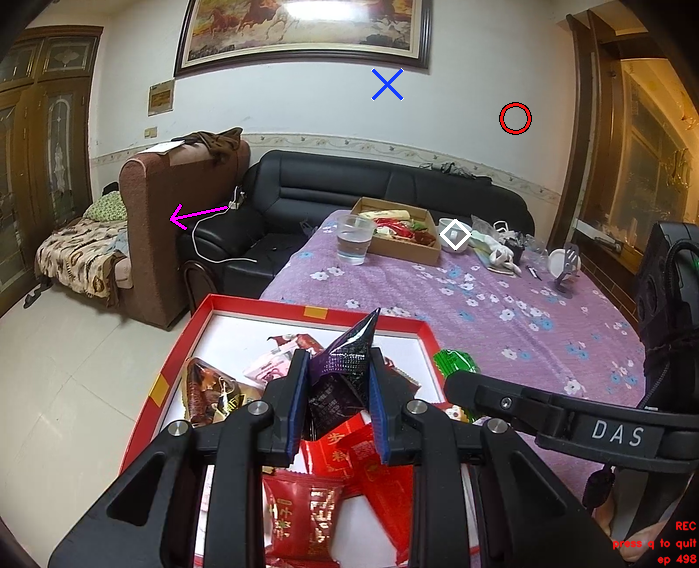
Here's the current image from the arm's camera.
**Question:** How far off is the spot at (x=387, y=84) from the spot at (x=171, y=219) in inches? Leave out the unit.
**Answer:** 59.0

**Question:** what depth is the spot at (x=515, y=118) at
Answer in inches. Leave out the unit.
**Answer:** 49.9

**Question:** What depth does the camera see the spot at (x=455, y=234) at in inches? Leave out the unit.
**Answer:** 21.5

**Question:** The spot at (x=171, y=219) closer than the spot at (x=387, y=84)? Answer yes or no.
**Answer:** yes

